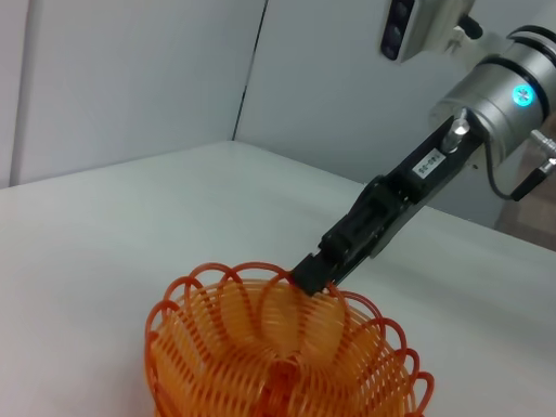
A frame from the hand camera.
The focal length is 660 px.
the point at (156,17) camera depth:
649 mm
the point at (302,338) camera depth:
388 mm
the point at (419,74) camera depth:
832 mm
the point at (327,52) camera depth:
851 mm
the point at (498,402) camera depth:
423 mm
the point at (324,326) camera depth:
391 mm
